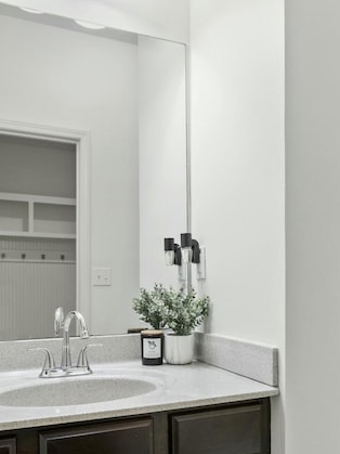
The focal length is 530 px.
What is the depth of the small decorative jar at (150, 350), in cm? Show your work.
Opposite edges: (152, 330), (152, 366)
Actual span ≈ 12.3 cm
Apparent span = 366 - 330 = 36 px
Depth = focal length * actual span / apparent span = 530 * 12.3 / 36 = 181.1 cm
